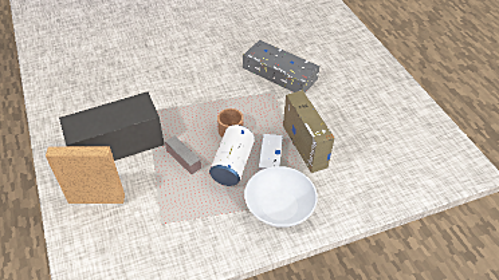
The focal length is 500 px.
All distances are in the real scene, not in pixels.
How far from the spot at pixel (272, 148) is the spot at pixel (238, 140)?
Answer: 8.8 centimetres
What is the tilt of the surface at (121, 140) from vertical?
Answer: 0°
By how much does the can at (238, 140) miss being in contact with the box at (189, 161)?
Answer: 2.9 centimetres
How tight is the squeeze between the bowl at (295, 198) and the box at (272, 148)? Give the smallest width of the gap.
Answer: 1.3 centimetres
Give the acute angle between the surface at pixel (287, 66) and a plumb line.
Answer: 89°
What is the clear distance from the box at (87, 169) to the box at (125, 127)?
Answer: 5.7 centimetres
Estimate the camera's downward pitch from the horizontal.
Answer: 49°
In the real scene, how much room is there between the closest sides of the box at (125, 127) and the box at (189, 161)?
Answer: 1.6 centimetres
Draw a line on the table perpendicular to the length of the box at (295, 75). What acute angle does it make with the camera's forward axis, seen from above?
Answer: 36°
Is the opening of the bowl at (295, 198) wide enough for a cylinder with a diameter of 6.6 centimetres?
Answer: yes
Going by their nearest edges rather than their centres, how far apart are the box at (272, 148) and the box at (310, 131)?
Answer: 2.0 centimetres
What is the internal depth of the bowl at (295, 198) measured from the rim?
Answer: 3.6 centimetres
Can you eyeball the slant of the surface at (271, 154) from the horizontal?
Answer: 0°
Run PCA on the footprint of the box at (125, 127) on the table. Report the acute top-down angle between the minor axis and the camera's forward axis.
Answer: 24°
